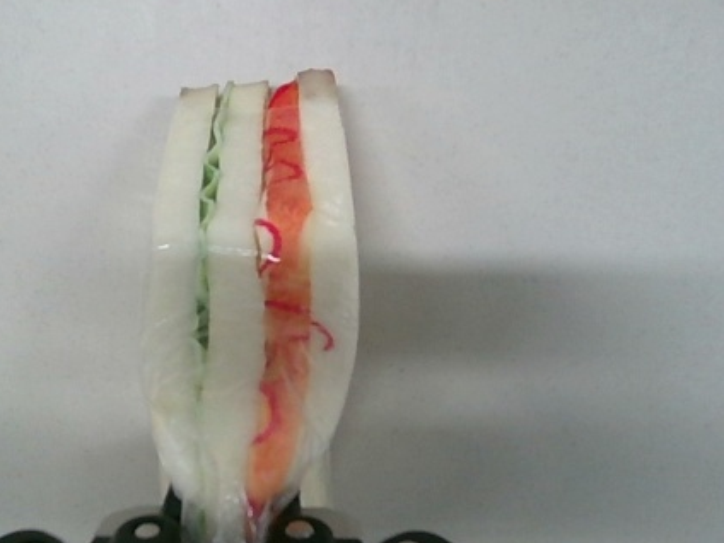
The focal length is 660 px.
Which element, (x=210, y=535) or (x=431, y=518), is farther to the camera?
(x=431, y=518)

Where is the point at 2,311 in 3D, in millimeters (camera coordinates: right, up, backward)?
(-120, -14, -210)

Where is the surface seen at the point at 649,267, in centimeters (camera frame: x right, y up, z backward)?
(9.3, 0.1, -22.5)

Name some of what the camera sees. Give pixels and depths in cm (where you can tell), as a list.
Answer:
- tray [596, 188]
- sandwich [250, 308]: 13.8 cm

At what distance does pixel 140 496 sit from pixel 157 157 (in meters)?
0.12

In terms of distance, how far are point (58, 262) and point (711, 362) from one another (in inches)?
8.62

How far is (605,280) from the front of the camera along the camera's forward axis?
0.737 ft

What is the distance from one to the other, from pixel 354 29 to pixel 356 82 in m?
0.02

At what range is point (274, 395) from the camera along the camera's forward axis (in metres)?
0.13

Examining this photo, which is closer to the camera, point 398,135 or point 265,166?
point 265,166

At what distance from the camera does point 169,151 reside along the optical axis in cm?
16.5

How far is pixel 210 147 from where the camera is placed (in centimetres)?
16.6

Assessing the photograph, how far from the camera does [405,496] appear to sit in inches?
9.15

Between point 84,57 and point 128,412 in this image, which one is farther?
point 128,412

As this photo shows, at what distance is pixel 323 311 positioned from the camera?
14.1 centimetres

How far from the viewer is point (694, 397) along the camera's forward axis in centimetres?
23.4

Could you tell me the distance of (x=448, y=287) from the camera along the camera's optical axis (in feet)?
0.72
